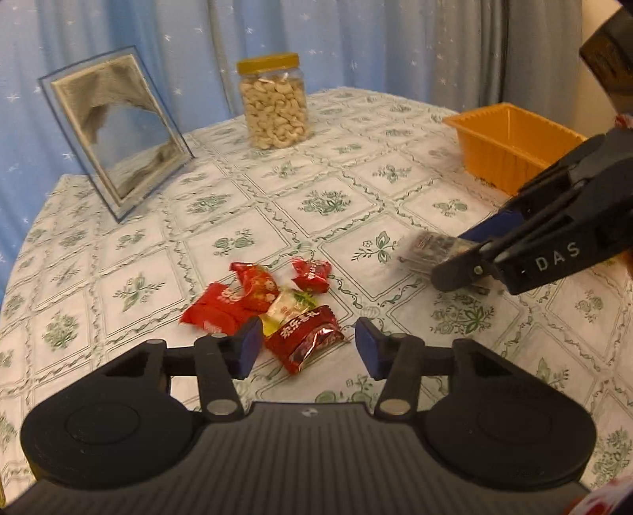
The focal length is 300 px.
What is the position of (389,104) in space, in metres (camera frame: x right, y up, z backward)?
(0.165, 0.299, -0.542)

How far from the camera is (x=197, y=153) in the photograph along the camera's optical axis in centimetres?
45.4

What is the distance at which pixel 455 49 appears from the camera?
3.054 feet

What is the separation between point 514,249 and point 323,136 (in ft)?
1.24

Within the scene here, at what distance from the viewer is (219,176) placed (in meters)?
0.37

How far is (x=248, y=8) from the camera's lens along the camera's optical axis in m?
0.54

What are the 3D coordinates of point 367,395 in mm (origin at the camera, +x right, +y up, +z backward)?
(34, -84, -156)

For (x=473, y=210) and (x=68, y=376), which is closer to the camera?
(x=68, y=376)

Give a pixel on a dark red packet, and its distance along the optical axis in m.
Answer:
(305, 341), 0.173 m

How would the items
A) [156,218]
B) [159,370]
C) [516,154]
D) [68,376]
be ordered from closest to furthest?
[159,370], [68,376], [516,154], [156,218]

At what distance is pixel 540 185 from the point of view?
0.468ft

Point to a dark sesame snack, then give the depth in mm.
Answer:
(431, 250), 185 mm

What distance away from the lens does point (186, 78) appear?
51.6 cm

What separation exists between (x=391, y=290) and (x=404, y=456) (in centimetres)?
17.3

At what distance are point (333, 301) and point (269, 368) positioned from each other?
0.220 ft

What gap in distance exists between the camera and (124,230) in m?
0.31

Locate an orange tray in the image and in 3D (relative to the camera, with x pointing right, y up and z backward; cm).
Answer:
(510, 135), at (32.7, 18.6, -37.0)

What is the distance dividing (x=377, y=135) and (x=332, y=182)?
0.503 ft

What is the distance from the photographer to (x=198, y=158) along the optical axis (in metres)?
0.44

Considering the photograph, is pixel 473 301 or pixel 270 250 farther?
pixel 270 250
